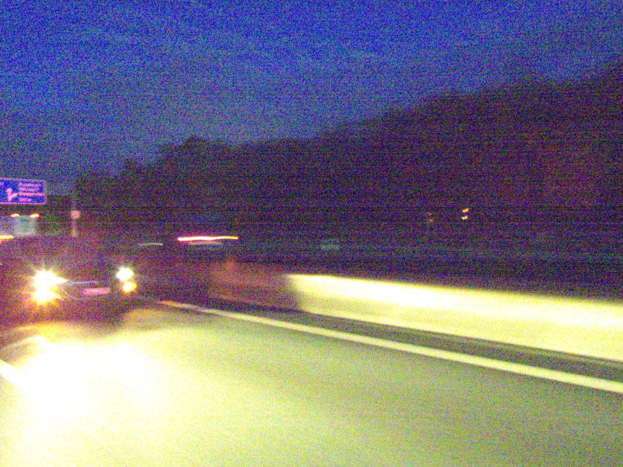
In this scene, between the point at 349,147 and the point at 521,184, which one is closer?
the point at 521,184

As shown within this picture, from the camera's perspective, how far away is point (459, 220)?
31.0 meters

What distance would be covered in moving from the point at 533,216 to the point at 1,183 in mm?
69245

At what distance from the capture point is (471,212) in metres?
30.1

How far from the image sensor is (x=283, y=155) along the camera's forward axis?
4139 centimetres

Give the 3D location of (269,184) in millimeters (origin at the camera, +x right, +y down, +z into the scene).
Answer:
(-4054, -4637, 42496)

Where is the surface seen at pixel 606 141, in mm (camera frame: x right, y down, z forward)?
(16276, -4923, 24155)

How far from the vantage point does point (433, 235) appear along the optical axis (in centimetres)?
3098

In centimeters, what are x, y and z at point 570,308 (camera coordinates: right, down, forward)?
(330, 93, 559)

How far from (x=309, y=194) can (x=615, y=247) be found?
22.6 meters

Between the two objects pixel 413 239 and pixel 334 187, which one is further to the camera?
pixel 334 187

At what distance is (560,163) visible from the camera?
2655cm

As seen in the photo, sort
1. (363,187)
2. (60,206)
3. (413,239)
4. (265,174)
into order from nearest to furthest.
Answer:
(413,239) → (363,187) → (265,174) → (60,206)

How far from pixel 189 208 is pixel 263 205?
10093 millimetres

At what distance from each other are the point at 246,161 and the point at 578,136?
94.2 ft

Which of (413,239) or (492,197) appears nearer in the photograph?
(492,197)

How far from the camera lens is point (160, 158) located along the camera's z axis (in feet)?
239

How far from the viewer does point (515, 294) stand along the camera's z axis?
19.7 ft

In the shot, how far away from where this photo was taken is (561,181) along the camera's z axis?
27.3 meters

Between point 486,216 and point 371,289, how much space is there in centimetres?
2484

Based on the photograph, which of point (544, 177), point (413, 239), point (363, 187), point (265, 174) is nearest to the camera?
point (544, 177)

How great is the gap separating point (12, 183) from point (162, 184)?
25174mm

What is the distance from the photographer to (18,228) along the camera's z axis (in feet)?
192
